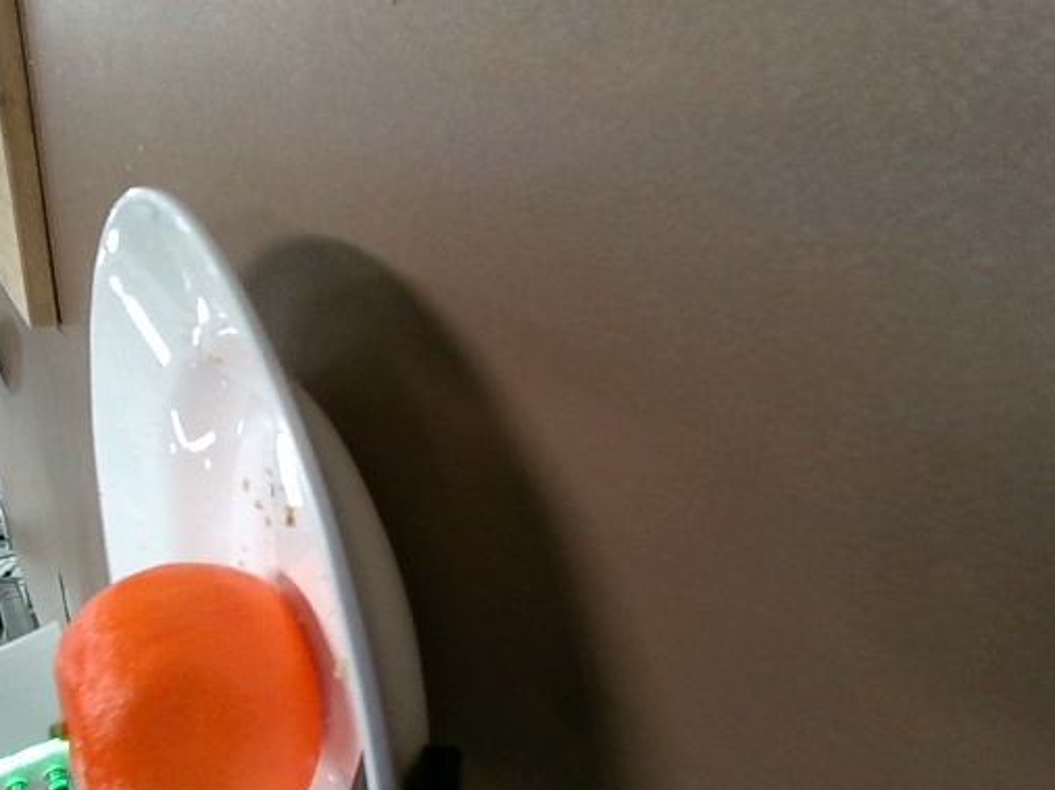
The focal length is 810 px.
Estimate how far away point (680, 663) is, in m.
0.109
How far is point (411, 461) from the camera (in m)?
0.160
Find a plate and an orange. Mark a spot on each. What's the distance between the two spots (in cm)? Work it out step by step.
Plate: pixel (224, 467), depth ≈ 22.8 cm
Orange: pixel (186, 682), depth ≈ 17.5 cm
Offset in the image plane ≈ 5.0 cm
Depth offset = 22.8 − 17.5 = 5.3 cm
Straight-line distance = √(offset in the image plane² + depth offset²) = √(5.0² + 5.3²) = 7.3 cm
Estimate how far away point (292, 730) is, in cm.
18.6
